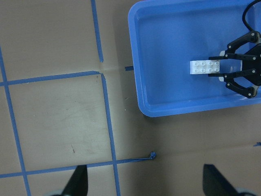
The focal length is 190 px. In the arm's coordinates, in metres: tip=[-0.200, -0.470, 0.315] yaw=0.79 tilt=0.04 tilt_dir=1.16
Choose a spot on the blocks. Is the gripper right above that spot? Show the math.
Blocks: at (203, 67)
Going straight down, the gripper lands at: (132, 109)
Gap right in the picture ≈ 0.171 m
Gap up in the picture ≈ 0.099 m
Picture right, in the arm's axes = (cos(yaw), sin(yaw)) = (cos(0.79), sin(0.79)) = (0.704, 0.710)
Picture up, in the arm's axes = (-sin(yaw), cos(yaw)) = (-0.710, 0.704)
Move = gap right × picture right + gap up × picture up = 0.171 × (0.704, 0.710) + 0.099 × (-0.710, 0.704) = (0.050, 0.191) m
New position = tip + move = (-0.200, -0.470) + (0.050, 0.191) = (-0.150, -0.279) m
Length of the move = √(0.050² + 0.191²) = 0.197 m
Lined up (within 0.02 m)? 0.197 ≥ 0.02, so no
